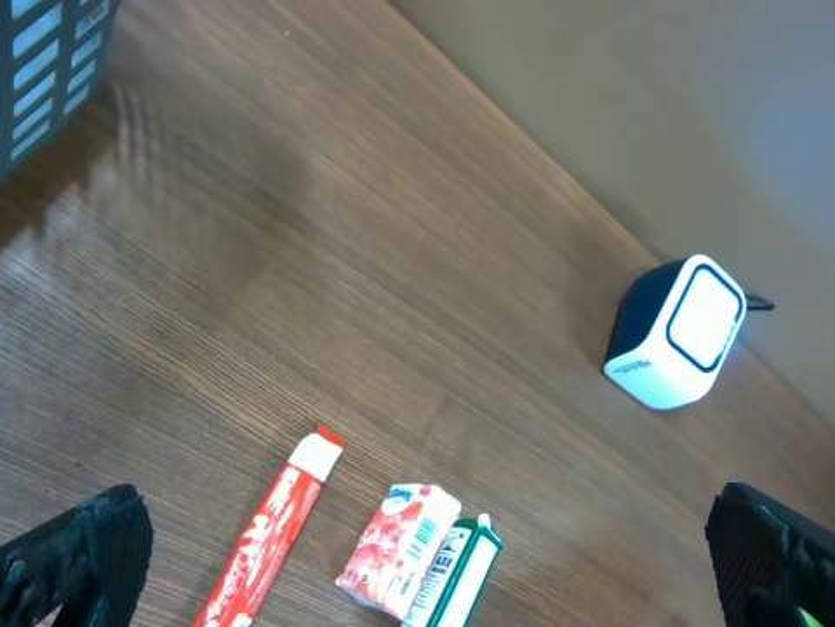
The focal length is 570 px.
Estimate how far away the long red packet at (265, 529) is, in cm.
34.2
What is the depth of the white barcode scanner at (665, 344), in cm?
51.5
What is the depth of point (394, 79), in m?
0.484
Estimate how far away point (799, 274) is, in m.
0.562
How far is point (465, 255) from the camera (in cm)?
47.5
